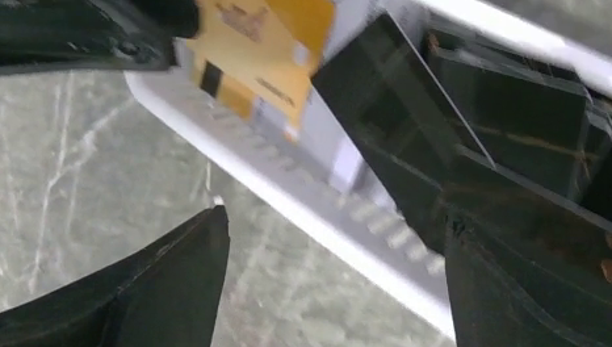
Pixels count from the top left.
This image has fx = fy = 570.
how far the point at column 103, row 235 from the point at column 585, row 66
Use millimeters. 336
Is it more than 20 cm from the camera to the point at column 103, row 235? Yes
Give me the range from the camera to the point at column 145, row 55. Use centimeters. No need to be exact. 19
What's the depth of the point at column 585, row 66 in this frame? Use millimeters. 156
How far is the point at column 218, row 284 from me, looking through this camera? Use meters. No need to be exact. 0.14
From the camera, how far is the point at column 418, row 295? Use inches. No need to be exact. 8
